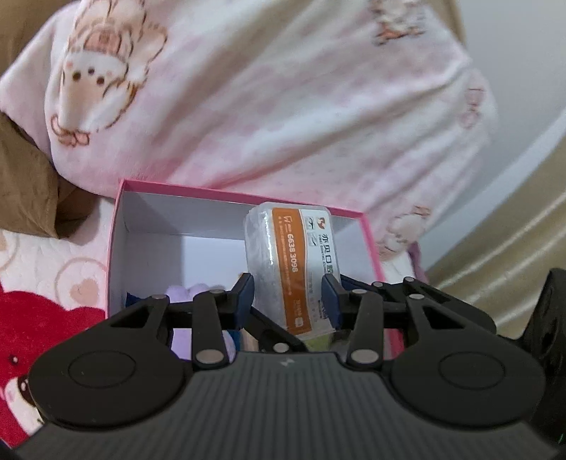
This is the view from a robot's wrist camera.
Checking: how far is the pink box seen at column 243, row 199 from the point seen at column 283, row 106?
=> 3.9 inches
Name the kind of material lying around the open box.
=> Patterned fabric
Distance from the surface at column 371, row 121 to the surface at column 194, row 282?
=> 10.8 inches
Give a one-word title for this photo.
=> Gripping
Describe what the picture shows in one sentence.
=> A black gripper is around an orange and white carton above an open box with a white inside and a pink rim, with patterned fabric around it.
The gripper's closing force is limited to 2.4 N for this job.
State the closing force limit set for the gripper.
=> The closing force limit is 2.4 N.
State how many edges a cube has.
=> A cube has 12 edges.
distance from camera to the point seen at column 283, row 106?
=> 9.5 inches
